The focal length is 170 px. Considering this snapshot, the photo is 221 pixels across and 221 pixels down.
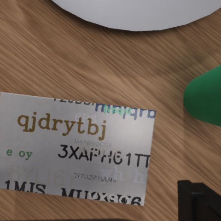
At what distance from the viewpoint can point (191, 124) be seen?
0.596ft

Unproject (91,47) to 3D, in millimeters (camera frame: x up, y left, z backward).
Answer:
(63, 19, -174)

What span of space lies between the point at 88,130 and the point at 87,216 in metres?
0.10

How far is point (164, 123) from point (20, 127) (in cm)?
13.3

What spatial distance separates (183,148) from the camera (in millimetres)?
181

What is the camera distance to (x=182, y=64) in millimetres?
180

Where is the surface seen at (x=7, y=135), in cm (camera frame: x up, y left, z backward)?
(-1.9, 7.8, -12.7)

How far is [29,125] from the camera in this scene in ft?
0.42

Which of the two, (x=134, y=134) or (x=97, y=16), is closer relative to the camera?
(x=134, y=134)

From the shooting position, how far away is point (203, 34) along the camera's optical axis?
181 mm

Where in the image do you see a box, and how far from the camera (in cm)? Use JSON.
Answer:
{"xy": [72, 149], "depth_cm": 13.0}

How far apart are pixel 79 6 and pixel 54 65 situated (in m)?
0.06

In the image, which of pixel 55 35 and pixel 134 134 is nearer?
pixel 134 134

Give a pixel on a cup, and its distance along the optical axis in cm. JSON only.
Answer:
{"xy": [220, 95], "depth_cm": 11.6}

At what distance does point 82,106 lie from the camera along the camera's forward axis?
130 mm

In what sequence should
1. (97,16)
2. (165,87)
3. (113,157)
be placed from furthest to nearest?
(165,87), (97,16), (113,157)

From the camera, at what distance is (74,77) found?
0.570 ft

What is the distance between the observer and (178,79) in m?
0.18
